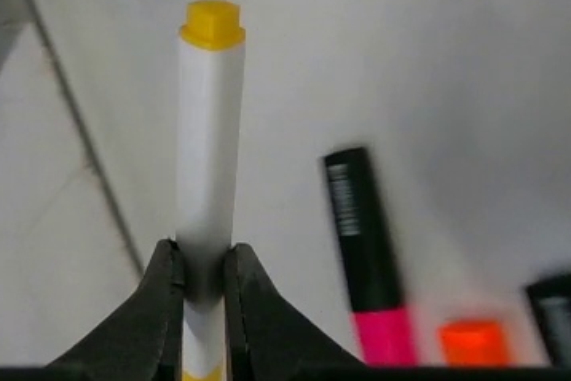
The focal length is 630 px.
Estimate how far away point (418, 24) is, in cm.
26.0
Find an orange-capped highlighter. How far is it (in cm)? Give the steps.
Position in the image: (471, 341)
Edge pixels: (442, 342), (506, 342)
Apparent size = 506 - 442 = 64 px
True size ≈ 2.4 cm
Depth = focal length × true size / apparent size = 630 × 2.4 / 64 = 23.6 cm
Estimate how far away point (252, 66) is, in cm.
32.9
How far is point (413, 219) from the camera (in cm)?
27.3
